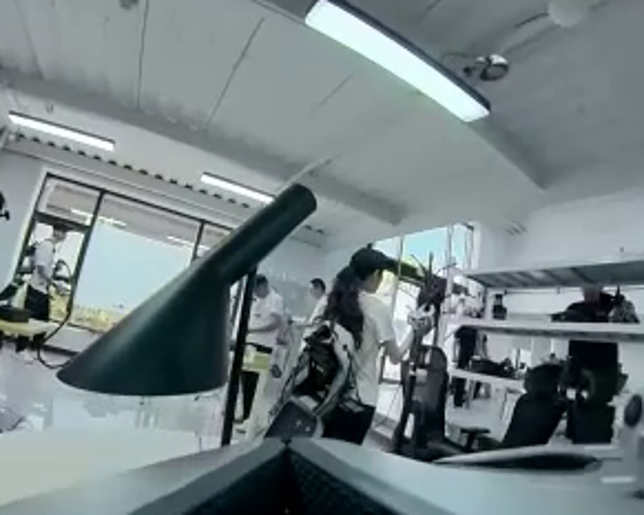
Input: Depth to pixel (175, 102), please.
Options: 20.8 ft | 13.3 ft | 5.5 ft | 8.6 ft
Output: 8.6 ft
Input: how far away is pixel (348, 323) from the camera in this shot
Options: 2.6 ft | 1.3 ft | 5.4 ft | 0.6 ft
Output: 5.4 ft
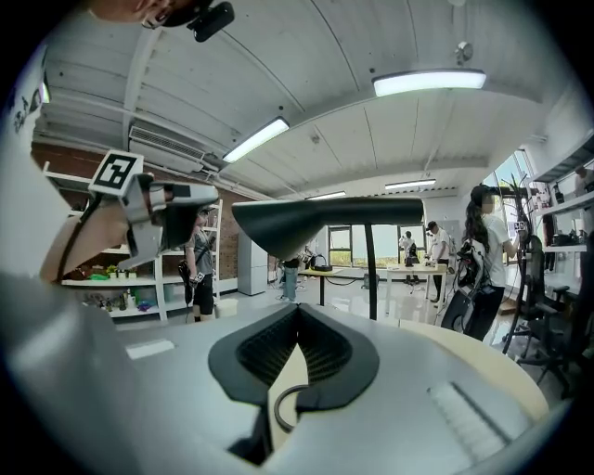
Input: Depth to pixel (345, 164), please.
Options: 8.5 ft | 2.8 ft | 5.9 ft | 4.1 ft
Output: 8.5 ft
Input: how far away is pixel (285, 144) from the camera in this shot
Options: 6.8 ft | 13.8 ft
Output: 6.8 ft
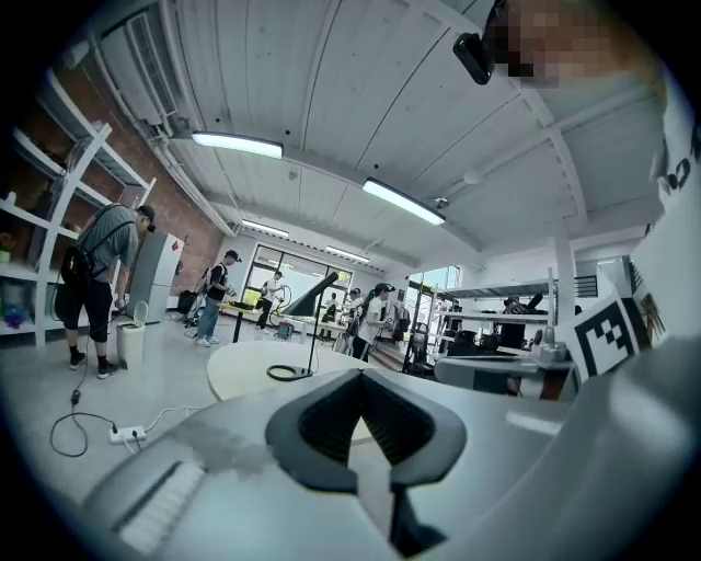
Input: Depth to pixel (211, 320), please.
Options: 29.3 ft | 6.7 ft | 14.0 ft | 61.2 ft
Output: 6.7 ft
Input: how far away is pixel (344, 172) from the camera in this shot
Options: 3.6 ft | 2.2 ft | 5.9 ft
Output: 5.9 ft
